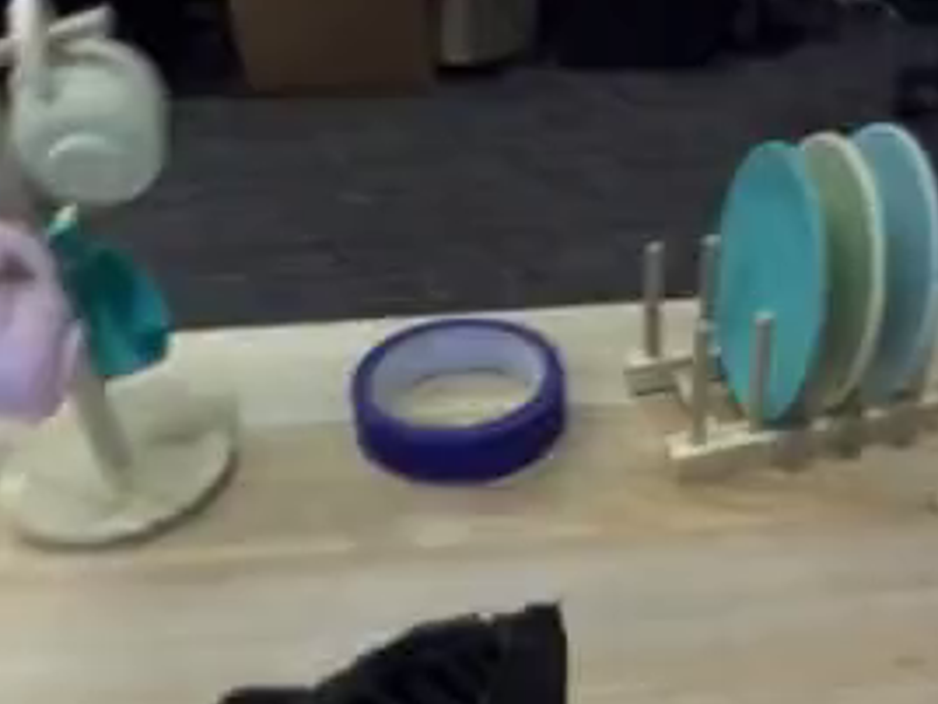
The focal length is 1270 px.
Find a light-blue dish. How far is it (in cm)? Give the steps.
Location: (897, 159)
Endpoints: (895, 127), (906, 386)
Span in pixels = √((906 − 895)² + (386 − 127)²) = 259 px
Actual span ≈ 10.5 cm
Depth = focal length × actual span / span in pixels = 1270 × 10.5 / 259 = 51.5 cm
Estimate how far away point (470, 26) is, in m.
3.091
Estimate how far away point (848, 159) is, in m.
0.510
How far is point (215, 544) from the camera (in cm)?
53.5
